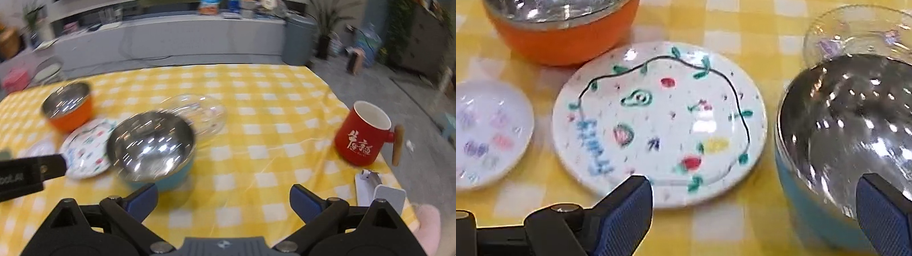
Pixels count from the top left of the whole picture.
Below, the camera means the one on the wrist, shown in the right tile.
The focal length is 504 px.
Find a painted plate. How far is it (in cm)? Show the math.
Position in the image: (661, 124)
Opposite edges: (556, 99), (764, 147)
Span in pixels = √((764 - 556)² + (147 - 99)²) = 213 px
Real span ≈ 14.7 cm
Depth = focal length · real span / span in pixels = 504 · 14.7 / 213 = 34.8 cm
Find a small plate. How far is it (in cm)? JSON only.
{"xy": [469, 135], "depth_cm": 30.5}
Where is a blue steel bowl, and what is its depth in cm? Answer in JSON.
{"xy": [880, 148], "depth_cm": 29.5}
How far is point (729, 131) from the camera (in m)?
0.34
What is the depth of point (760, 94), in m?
0.36
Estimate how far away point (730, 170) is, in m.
0.31
